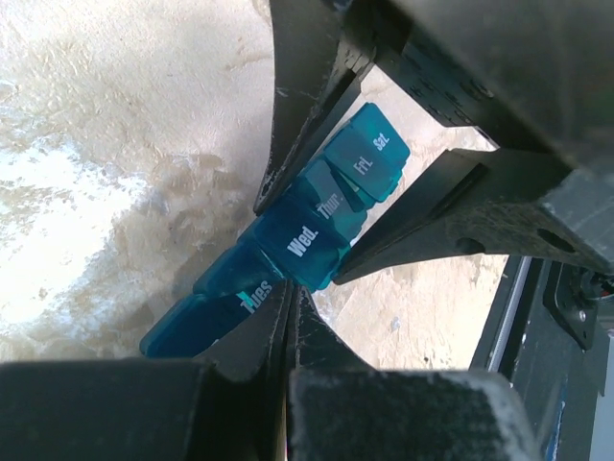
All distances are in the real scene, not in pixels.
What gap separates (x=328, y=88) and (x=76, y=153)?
0.337 ft

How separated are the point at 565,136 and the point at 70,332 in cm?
15.3

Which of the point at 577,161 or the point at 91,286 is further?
the point at 91,286

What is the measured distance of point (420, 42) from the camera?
3.55 inches

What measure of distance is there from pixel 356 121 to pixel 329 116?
0.07m

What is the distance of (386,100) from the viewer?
10.08 inches

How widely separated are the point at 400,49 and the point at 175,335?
4.63 inches

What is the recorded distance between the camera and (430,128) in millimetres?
280

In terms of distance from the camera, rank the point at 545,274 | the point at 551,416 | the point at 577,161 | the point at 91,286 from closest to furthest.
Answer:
the point at 577,161 → the point at 91,286 → the point at 551,416 → the point at 545,274

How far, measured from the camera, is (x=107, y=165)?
0.15 metres

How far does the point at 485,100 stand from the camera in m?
0.09

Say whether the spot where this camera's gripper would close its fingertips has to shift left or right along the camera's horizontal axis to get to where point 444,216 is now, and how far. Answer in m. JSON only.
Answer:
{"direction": "right", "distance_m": 0.046}

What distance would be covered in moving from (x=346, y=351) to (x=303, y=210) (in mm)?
90

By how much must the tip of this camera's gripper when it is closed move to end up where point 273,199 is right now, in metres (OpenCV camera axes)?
(-0.008, -0.039, 0.007)

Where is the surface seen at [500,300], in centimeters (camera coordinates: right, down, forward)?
(14.5, 5.2, 28.9)

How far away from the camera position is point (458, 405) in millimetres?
31

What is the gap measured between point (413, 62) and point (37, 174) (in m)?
0.13

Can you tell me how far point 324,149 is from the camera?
0.18 meters

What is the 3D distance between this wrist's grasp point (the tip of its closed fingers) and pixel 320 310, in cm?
4.6

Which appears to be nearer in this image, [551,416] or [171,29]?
[171,29]

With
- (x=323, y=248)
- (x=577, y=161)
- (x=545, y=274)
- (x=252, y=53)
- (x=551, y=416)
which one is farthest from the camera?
(x=545, y=274)

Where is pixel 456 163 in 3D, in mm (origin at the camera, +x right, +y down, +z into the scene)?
(49, -24, 129)

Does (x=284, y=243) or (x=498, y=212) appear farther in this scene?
(x=284, y=243)

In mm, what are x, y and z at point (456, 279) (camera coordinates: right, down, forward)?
(100, 32, 260)

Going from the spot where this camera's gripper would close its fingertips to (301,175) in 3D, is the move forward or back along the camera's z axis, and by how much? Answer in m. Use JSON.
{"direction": "forward", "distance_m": 0.022}

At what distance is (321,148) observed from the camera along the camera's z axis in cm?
18.5

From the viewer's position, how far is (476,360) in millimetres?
257
